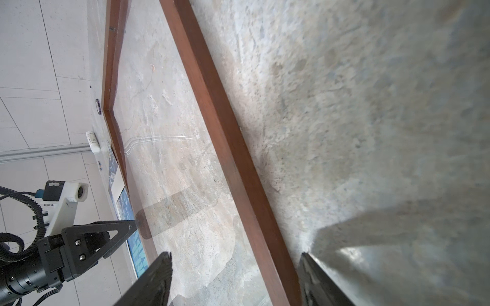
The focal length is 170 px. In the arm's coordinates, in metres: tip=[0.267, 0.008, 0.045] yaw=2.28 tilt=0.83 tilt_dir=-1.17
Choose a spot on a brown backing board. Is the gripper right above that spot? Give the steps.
Brown backing board: pixel (274, 263)
Going straight down, the gripper lands at: (261, 242)
Gap right in the image ≈ 0.010 m
Gap up in the image ≈ -0.008 m
Image right, in the arm's axes = (cos(yaw), sin(yaw)) = (cos(2.28), sin(2.28)) = (-0.651, 0.759)
Image up, in the arm's axes = (-sin(yaw), cos(yaw)) = (-0.759, -0.651)
Move = gap right × image right + gap up × image up = 0.010 × (-0.651, 0.759) + (-0.008) × (-0.759, -0.651) = (0.000, 0.013) m
Goal = tip + move = (0.267, 0.008) + (0.000, 0.013) = (0.267, 0.021) m
Length of the move = √(0.000² + 0.013²) = 0.013 m
Lined up (within 0.02 m)? 0.013 < 0.02, so yes
